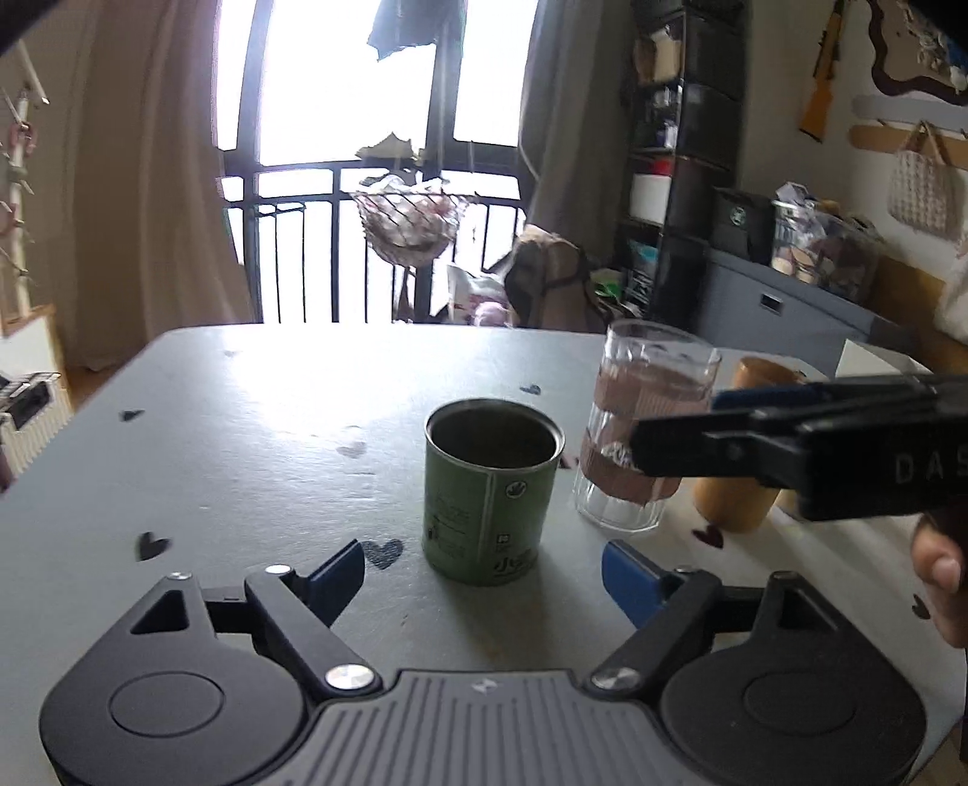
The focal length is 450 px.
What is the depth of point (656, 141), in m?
1.302
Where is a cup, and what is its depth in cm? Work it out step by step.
Pixel: (472, 549)
Opposite edges: (490, 584), (496, 399)
Span in pixels = sqrt((496 - 490)^2 + (584 - 399)^2) = 185 px
Physical span: about 10.4 cm
Depth = focal length * physical span / span in pixels = 450 * 10.4 / 185 = 25.3 cm
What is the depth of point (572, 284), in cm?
102.5
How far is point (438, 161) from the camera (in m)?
1.672
